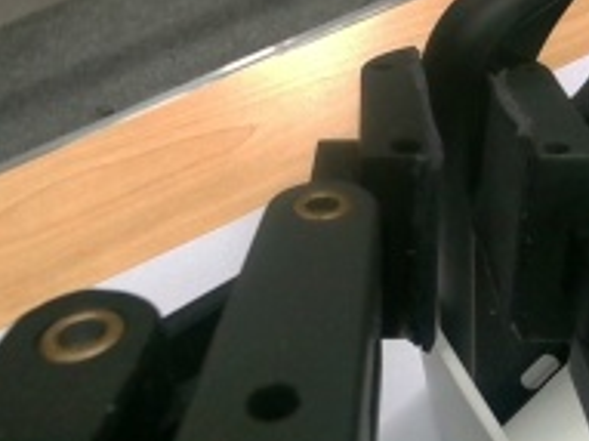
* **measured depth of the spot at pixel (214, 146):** 329 mm
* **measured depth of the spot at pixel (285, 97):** 339 mm
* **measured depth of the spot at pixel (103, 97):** 1296 mm
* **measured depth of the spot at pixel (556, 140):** 80 mm
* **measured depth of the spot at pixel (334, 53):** 351 mm
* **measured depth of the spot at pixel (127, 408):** 59 mm
